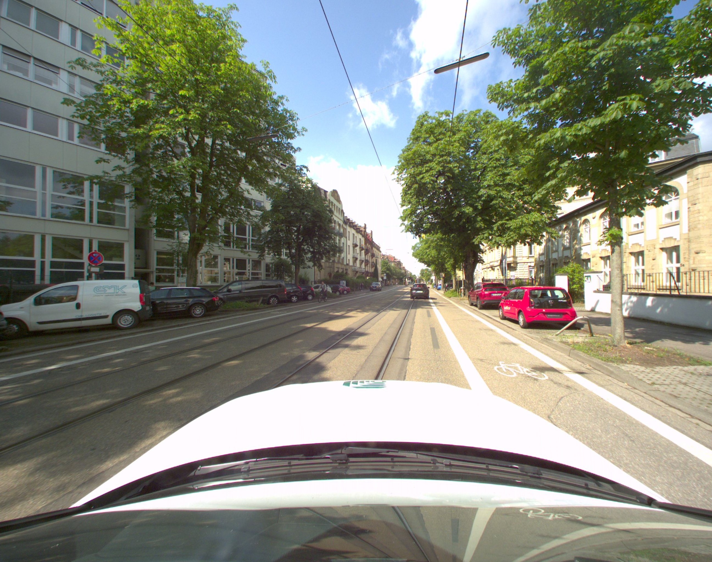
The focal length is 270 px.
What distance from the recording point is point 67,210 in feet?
60.2

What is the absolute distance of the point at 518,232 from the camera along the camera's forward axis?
16.3m

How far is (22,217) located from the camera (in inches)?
556

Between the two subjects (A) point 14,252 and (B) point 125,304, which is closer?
(B) point 125,304

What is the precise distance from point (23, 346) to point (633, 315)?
63.9 feet

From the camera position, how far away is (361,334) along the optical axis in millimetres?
7793

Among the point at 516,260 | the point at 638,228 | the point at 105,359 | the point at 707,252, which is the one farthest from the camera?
the point at 516,260

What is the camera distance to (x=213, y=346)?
6278 mm

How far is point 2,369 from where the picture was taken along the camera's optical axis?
4808 mm

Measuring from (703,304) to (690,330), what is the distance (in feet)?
3.59

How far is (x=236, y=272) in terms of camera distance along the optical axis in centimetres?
2851

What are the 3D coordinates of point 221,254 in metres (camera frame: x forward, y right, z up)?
(25.61, -13.43, 2.35)

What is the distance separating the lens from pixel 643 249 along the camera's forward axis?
1770 centimetres

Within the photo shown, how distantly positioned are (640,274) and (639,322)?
13.0m

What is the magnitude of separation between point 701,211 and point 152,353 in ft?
78.8

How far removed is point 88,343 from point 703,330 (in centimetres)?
1682

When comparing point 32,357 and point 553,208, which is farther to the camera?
point 553,208

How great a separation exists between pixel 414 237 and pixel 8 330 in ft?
96.0

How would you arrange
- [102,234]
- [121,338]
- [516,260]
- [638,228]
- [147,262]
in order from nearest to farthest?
[121,338], [102,234], [638,228], [147,262], [516,260]

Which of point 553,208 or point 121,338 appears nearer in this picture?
point 121,338

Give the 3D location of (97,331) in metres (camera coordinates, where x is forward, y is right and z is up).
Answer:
(8.98, -8.88, -1.74)

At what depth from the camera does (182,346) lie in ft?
20.7

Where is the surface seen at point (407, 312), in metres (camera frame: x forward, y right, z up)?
(13.86, 2.42, -1.72)
